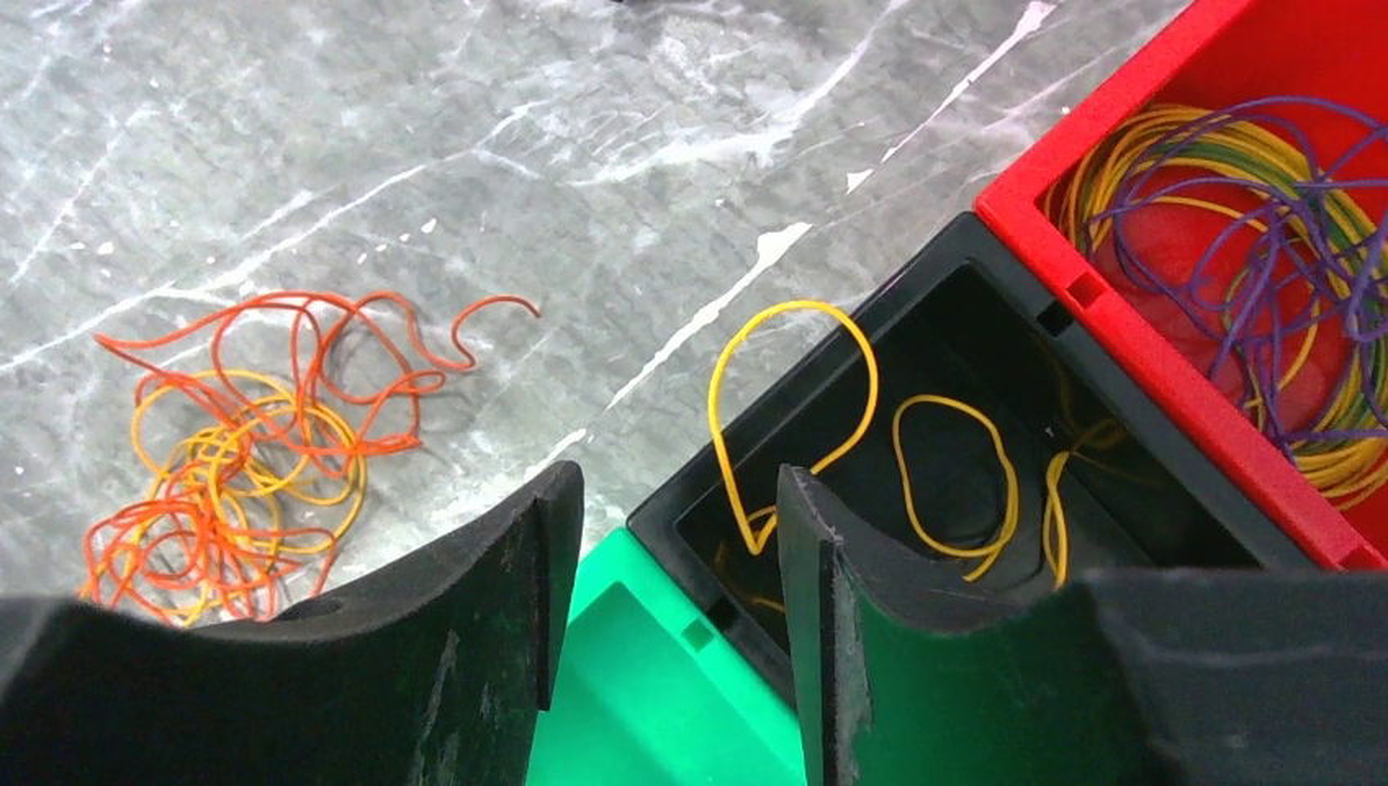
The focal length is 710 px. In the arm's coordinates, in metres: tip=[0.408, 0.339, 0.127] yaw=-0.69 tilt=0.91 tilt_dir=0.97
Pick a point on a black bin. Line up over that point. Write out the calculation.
Black bin: pixel (943, 262)
Where the gripper would land: (701, 466)
Gap right in the image ≈ 0.060 m
Gap up in the image ≈ 0.051 m
Image right, in the arm's axes = (cos(yaw), sin(yaw)) = (cos(-0.69), sin(-0.69)) = (0.771, -0.637)
Image up, in the arm's axes = (-sin(yaw), cos(yaw)) = (0.637, 0.771)
Move = gap right · image right + gap up · image up = 0.060 · (0.771, -0.637) + 0.051 · (0.637, 0.771) = (0.079, 0.001) m
Target = tip + move = (0.408, 0.339) + (0.079, 0.001) = (0.487, 0.340) m
Length of the move = √(0.079² + 0.001²) = 0.079 m
Lined up to begin with (within 0.02 m)? 0.079 ≥ 0.02, so no
